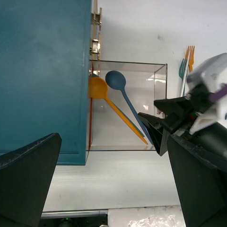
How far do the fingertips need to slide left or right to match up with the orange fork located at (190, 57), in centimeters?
It's 19.0 cm right.
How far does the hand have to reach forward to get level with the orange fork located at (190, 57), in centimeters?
About 34.9 cm along the axis.
